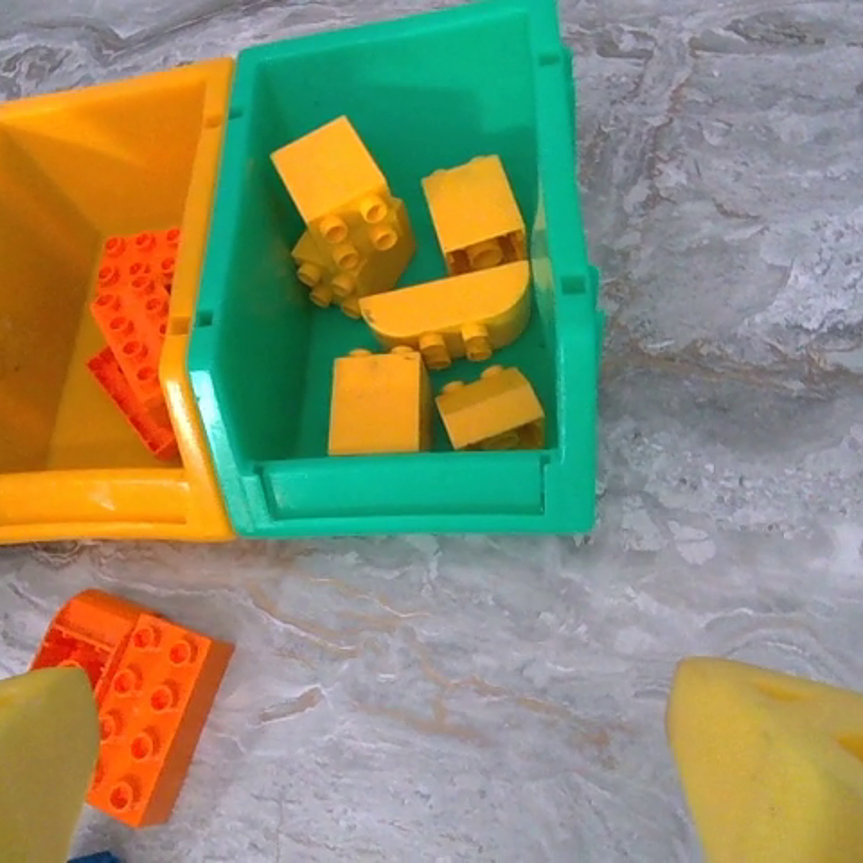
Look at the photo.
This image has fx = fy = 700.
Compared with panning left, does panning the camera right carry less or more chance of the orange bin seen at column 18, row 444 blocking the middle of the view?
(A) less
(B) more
A
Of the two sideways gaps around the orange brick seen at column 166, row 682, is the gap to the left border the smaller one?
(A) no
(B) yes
B
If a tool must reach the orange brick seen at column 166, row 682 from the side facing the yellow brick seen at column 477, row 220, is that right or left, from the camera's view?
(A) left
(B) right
B
